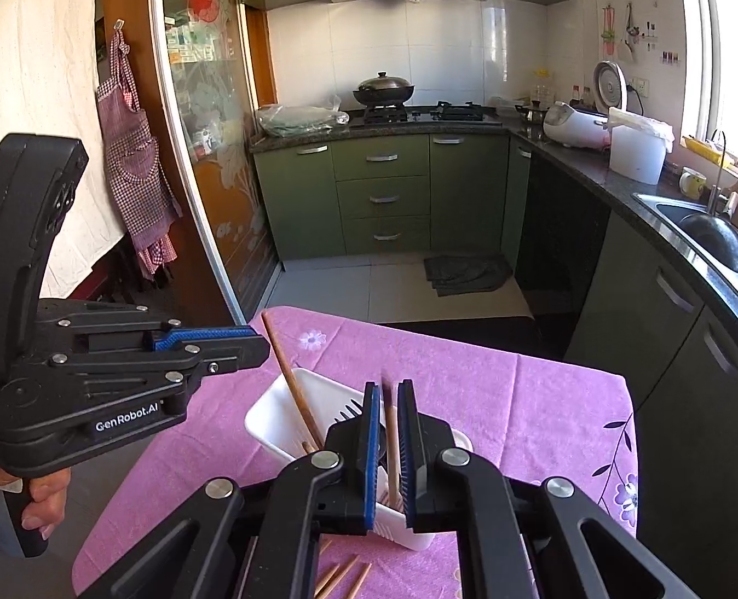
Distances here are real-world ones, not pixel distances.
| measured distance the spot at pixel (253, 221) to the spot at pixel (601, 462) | 169 centimetres |
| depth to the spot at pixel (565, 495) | 6 centimetres |
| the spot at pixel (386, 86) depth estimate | 145 centimetres |
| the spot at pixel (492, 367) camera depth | 42 centimetres |
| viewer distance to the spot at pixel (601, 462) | 28 centimetres |
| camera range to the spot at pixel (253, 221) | 162 centimetres |
